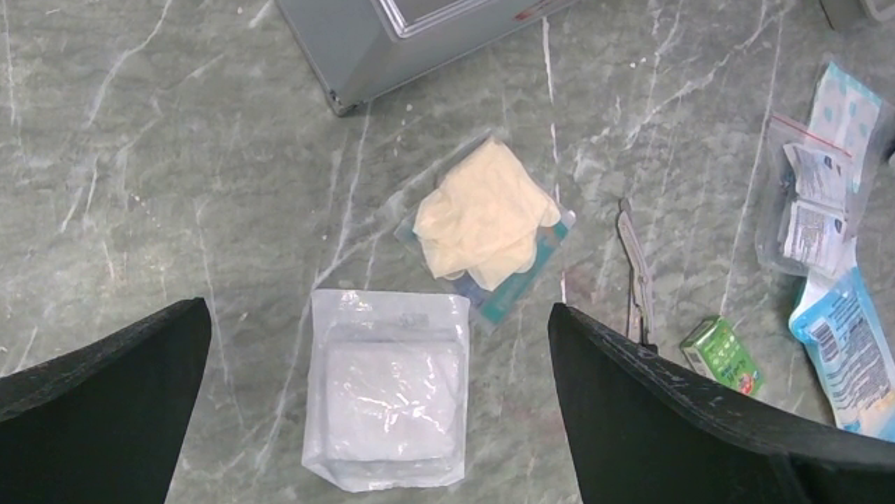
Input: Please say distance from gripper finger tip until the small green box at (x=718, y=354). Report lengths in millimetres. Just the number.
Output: 340
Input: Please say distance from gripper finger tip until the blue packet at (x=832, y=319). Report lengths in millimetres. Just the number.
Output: 441
